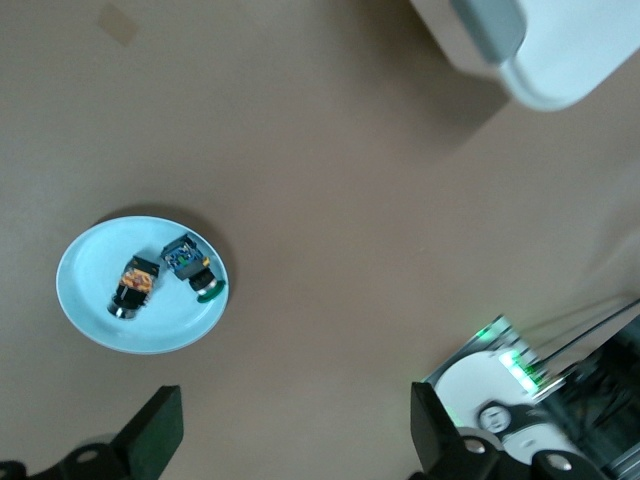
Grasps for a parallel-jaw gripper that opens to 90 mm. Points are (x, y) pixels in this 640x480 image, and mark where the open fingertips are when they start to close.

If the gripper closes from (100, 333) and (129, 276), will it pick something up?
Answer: No

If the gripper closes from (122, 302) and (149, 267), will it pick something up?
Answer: No

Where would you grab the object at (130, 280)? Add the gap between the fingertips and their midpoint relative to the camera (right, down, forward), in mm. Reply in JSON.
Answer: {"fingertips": [[110, 277], [160, 293]], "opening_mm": 58, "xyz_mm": [-222, 49, 456]}

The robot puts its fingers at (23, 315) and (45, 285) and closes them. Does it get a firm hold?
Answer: No

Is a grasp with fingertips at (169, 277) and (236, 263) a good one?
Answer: Yes

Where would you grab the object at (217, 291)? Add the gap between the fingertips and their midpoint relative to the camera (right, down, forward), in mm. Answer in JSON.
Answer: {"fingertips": [[168, 282], [215, 234]], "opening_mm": 83, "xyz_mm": [-156, 17, 459]}

